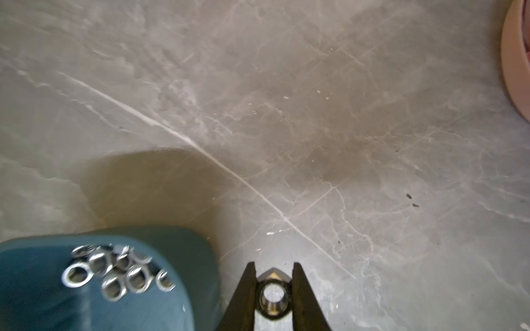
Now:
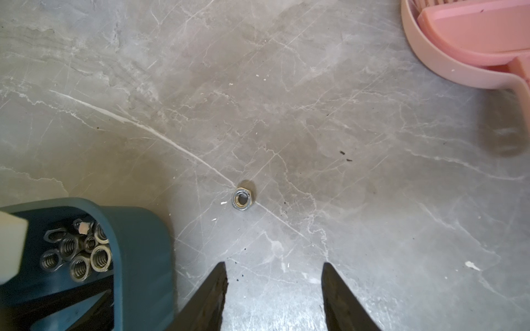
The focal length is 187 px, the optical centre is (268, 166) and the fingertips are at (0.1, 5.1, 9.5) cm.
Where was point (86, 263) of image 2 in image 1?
[120, 282]
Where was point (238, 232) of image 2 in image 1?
[285, 266]
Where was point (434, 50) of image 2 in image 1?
out of view
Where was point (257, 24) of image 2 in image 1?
[323, 25]
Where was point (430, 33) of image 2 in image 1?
out of view
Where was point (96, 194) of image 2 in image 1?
[122, 204]
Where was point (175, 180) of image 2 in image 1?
[215, 201]
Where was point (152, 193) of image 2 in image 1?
[188, 212]
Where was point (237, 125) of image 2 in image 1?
[290, 149]
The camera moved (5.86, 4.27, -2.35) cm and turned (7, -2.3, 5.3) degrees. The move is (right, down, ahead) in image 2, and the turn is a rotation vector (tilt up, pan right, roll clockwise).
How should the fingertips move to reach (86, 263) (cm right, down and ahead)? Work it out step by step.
Same point in image 1: (120, 282)
Lens distortion: small
Corrected for the turn = (120, 282) rotated by (-7, 2.3, -5.3) degrees = (132, 326)
Shift in y = 326 - 263 = 63 px
Pixels from centre = 326 - 166 = 160 px
Depth = (focal length * move down - pixels from centre * move ahead) / shift = (187 * 4.27 - 160 * (-2.35)) / 63 = (798.49 - (-376)) / 63 = 1174.49 / 63 = 18.6 cm
Right of the camera ≈ -18.3 cm
Down from the camera ≈ 9.1 cm
Offset = (right, down, depth) - fingertips = (-18.3, 9.1, 18.6) - (0.1, 5.1, 9.5) = (-18.4, 4.0, 9.1) cm
Between the fingers? no
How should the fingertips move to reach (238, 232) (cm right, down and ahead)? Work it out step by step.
Same point in image 1: (285, 266)
Lens distortion: small
Corrected for the turn = (285, 266) rotated by (-7, 2.3, -5.3) degrees = (305, 296)
Shift in x = 305 - 238 = 67 px
Pixels from centre = 305 - 268 = 37 px
Depth = (focal length * move right - pixels from centre * move ahead) / shift = (187 * 5.86 - 37 * (-2.35)) / 67 = (1095.82 - (-86.95)) / 67 = 1182.77 / 67 = 17.7 cm
Right of the camera ≈ -2.8 cm
Down from the camera ≈ 5.9 cm
Offset = (right, down, depth) - fingertips = (-2.8, 5.9, 17.7) - (0.1, 5.1, 9.5) = (-2.9, 0.8, 8.2) cm
Between the fingers? no
